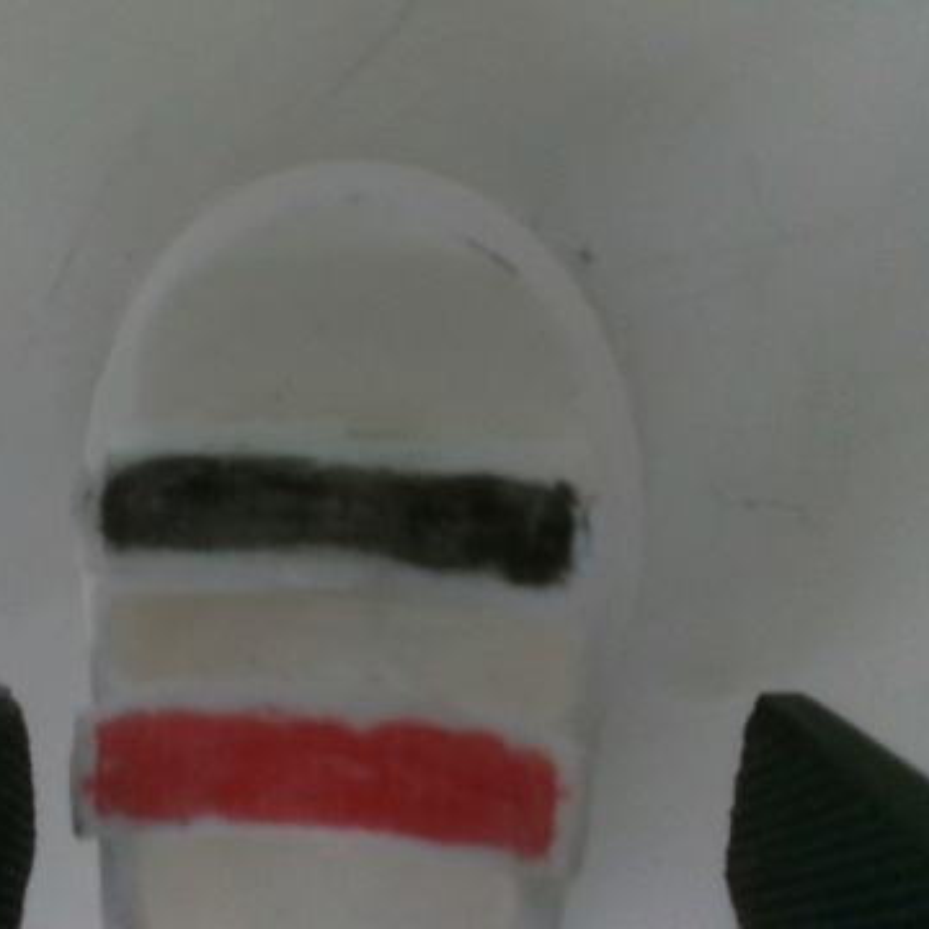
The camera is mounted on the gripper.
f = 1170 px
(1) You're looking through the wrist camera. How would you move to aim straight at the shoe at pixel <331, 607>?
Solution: left: 5mm and up: 23mm
